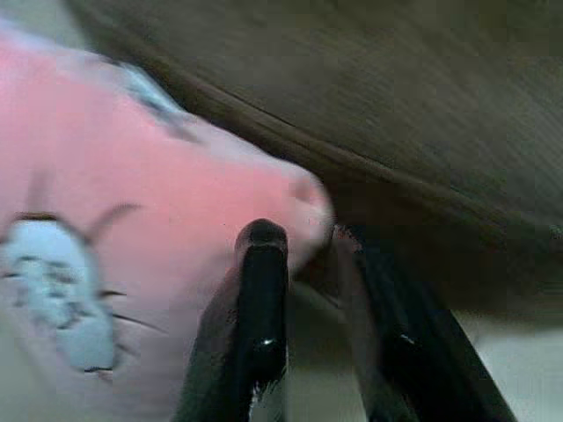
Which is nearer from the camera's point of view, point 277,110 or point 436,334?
point 436,334

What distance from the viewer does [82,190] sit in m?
0.15

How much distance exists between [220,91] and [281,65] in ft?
0.12

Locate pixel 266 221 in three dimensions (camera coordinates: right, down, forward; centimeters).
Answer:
(-0.5, 0.4, 11.4)

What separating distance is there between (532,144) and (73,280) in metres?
0.20

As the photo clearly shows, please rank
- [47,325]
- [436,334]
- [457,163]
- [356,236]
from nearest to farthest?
[436,334] → [356,236] → [457,163] → [47,325]

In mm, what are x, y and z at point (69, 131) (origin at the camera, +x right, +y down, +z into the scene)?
(-95, -35, 159)

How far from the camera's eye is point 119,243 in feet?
0.48

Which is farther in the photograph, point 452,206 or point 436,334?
point 452,206

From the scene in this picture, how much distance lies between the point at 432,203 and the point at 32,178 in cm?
17.7

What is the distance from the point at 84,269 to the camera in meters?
0.16

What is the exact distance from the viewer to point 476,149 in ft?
0.44

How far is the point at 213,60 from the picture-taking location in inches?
6.78

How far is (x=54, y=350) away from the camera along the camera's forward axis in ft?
0.62

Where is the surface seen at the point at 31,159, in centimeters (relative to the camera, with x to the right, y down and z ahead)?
(-11.6, -2.3, 16.4)

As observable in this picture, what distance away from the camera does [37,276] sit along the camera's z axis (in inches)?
6.68

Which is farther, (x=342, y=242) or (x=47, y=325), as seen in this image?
(x=47, y=325)

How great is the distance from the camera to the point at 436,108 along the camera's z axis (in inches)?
5.38

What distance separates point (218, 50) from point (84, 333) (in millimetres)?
151

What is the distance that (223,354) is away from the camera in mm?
60

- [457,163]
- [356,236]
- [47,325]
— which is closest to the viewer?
[356,236]

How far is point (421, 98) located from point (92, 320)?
0.568 ft
